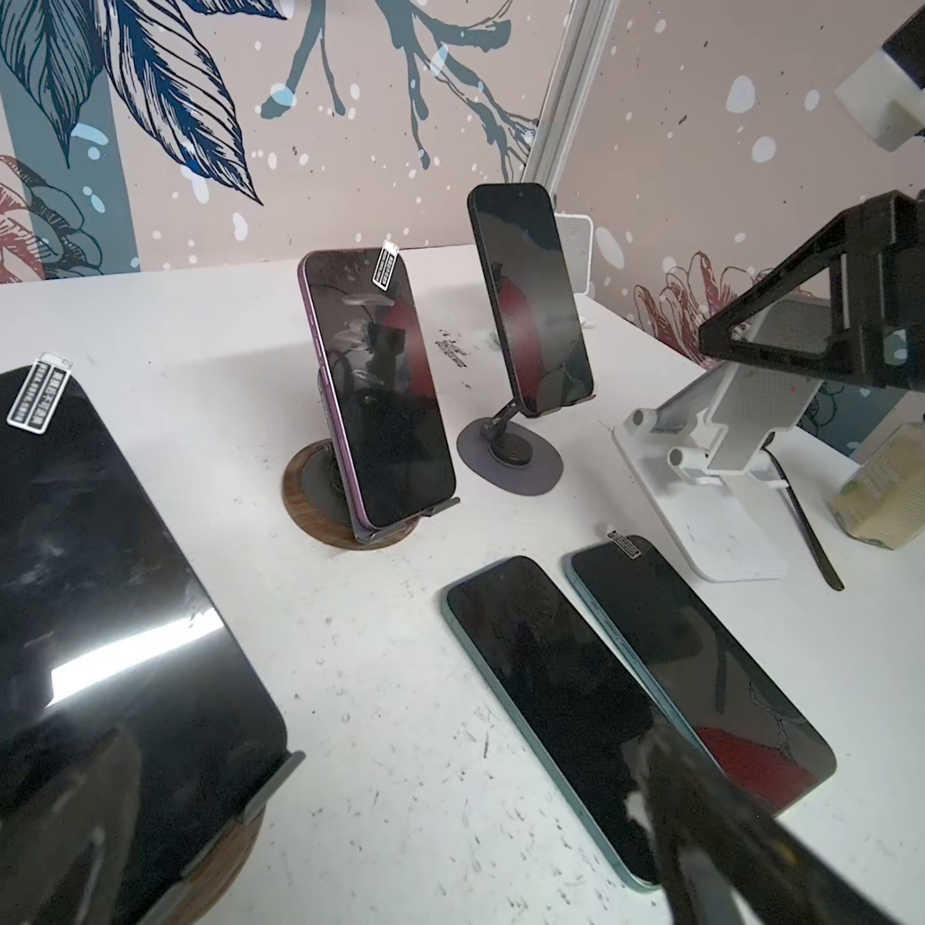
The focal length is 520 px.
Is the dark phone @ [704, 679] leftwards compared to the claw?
nope
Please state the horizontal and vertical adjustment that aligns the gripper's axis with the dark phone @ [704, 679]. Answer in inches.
It's 7 in to the right and 6 in down.
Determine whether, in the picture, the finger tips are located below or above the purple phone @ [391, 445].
In the picture, the finger tips are below the purple phone @ [391, 445].
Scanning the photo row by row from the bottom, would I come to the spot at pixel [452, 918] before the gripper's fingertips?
Yep.
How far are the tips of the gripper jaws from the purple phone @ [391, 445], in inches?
About 8 in.
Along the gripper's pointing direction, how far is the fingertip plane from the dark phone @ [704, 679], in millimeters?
139 mm more.
